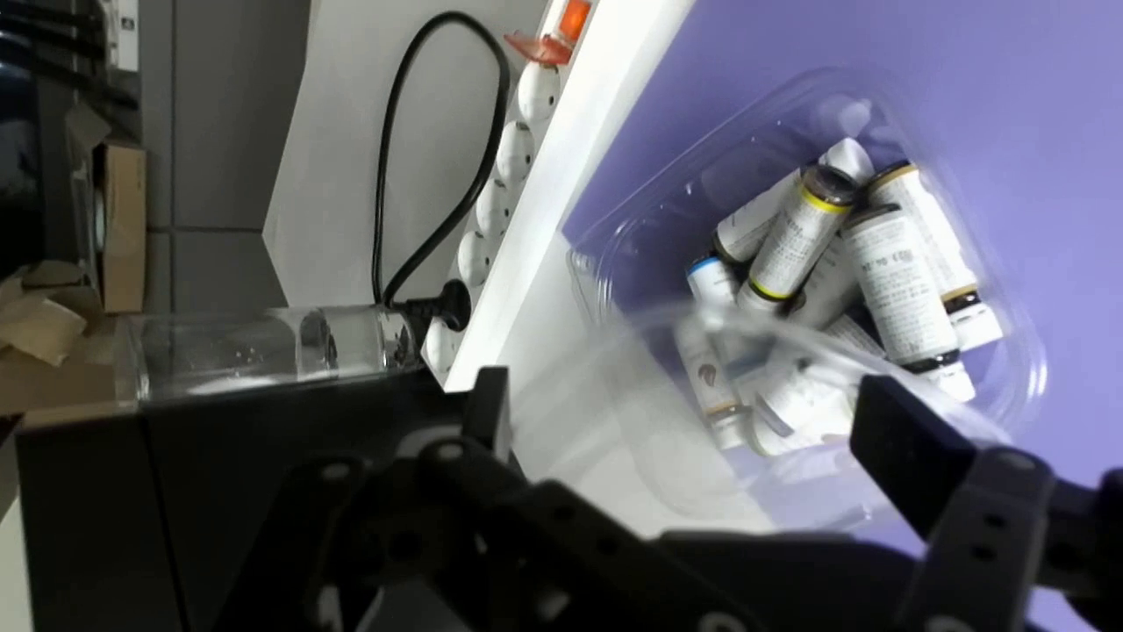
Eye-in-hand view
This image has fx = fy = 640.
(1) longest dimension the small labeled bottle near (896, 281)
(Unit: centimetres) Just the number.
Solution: 7.1
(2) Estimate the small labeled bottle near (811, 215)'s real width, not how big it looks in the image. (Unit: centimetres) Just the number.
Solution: 2.4
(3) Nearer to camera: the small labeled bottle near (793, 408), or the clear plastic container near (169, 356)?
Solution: small labeled bottle
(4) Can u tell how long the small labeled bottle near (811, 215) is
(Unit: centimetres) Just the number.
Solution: 6.6
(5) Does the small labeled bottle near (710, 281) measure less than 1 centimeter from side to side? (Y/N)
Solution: N
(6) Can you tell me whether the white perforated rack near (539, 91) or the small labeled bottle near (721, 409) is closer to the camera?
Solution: small labeled bottle
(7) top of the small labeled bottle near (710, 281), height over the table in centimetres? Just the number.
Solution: 2.6
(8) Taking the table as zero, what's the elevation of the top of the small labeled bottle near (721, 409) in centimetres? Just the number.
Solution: 2.3
